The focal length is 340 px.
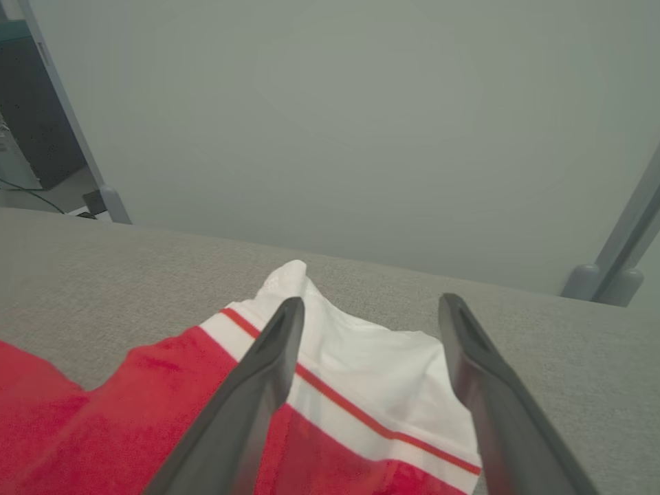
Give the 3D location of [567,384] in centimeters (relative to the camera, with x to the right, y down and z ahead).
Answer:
(15.1, 8.7, 19.6)

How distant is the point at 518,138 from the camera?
1.446ft

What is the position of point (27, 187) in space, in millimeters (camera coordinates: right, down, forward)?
(-1035, -204, 1272)

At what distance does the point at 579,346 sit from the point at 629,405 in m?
0.049

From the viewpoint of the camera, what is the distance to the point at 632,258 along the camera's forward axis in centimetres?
46.9

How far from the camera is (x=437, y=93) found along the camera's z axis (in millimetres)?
449

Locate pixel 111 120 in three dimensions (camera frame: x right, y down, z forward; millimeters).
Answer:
(-390, -225, 665)

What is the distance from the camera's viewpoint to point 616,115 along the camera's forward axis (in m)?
0.386

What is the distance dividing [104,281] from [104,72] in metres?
0.488

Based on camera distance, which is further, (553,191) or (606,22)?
(553,191)

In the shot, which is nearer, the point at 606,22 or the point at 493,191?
the point at 606,22

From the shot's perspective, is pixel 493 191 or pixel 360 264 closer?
pixel 360 264

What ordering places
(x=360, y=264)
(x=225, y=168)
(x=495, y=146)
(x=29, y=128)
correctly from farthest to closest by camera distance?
(x=29, y=128)
(x=225, y=168)
(x=495, y=146)
(x=360, y=264)

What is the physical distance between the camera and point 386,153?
1.700ft

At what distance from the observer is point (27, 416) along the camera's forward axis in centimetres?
18.9

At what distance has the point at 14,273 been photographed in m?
0.306

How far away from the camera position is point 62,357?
22.5 centimetres

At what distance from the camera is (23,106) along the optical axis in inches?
46.81

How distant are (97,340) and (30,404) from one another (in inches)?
1.95

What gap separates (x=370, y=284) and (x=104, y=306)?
20.2 cm

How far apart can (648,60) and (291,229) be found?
1.836ft

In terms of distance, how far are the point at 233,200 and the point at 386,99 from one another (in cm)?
34.7

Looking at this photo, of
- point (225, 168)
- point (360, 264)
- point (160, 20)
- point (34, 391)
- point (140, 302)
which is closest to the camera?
point (34, 391)
